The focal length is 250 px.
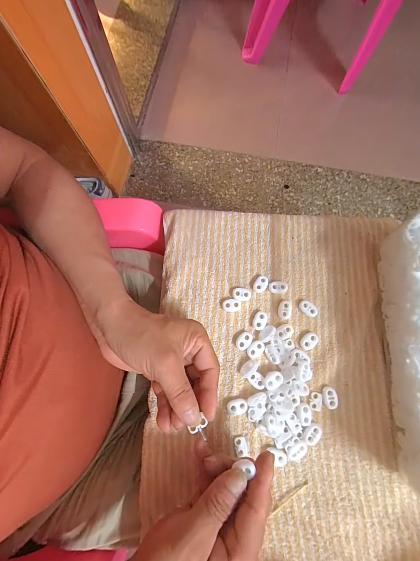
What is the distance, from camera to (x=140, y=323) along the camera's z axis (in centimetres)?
22.4

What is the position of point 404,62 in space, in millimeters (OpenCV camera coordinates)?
(807, -905, 1005)

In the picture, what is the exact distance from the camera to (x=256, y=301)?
308 mm

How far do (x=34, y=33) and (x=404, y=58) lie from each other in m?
1.33

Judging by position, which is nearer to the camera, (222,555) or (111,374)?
(222,555)

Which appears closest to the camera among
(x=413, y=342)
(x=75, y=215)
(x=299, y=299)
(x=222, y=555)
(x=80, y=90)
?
(x=222, y=555)

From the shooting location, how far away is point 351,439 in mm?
280

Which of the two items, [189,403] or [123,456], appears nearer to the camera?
[189,403]

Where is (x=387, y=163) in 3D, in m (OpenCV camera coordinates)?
(1.022, -0.678, 1.423)

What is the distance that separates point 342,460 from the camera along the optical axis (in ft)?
0.91

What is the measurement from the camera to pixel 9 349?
0.20 metres

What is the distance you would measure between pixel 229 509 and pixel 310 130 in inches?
66.45

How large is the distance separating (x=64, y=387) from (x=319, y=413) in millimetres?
265

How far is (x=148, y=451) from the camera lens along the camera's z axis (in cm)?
27.8

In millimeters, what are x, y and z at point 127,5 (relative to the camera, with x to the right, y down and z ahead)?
(-319, -1054, 899)

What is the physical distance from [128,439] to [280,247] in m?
0.32

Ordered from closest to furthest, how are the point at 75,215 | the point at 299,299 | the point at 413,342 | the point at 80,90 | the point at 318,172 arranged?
the point at 413,342 < the point at 75,215 < the point at 299,299 < the point at 80,90 < the point at 318,172

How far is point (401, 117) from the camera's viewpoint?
3.962 ft

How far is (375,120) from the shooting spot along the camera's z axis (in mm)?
1266

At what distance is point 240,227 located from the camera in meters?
0.33

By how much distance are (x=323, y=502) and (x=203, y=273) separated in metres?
0.27

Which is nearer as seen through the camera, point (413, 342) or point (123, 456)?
point (413, 342)

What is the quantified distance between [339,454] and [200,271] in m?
0.25
